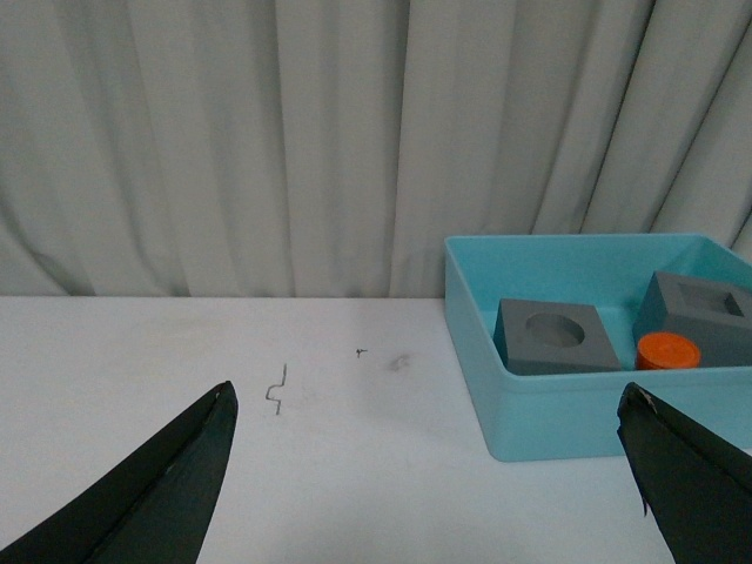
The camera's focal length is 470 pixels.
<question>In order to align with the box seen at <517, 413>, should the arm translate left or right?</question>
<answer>right</answer>
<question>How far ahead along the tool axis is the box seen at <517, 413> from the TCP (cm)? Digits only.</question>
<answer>18.4</answer>
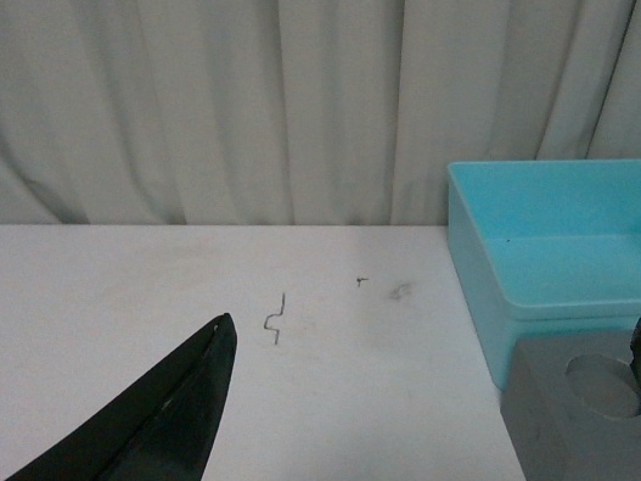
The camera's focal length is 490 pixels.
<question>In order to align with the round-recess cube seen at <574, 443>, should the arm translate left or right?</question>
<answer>right</answer>
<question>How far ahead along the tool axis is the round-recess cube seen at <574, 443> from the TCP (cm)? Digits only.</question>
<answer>9.5</answer>
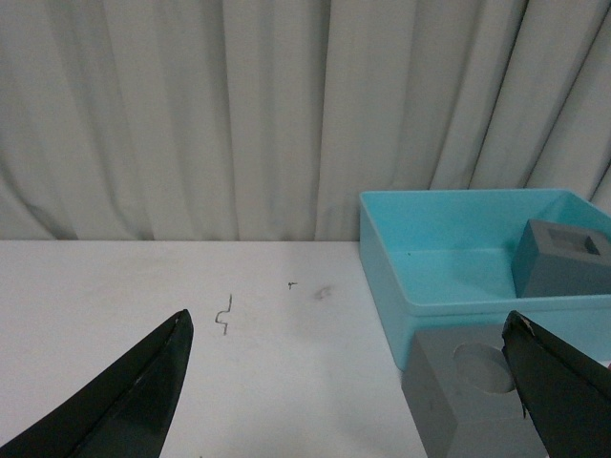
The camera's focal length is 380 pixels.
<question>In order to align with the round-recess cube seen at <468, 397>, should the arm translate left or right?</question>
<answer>right</answer>
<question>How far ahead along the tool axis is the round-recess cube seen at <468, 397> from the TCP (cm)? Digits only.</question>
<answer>10.5</answer>
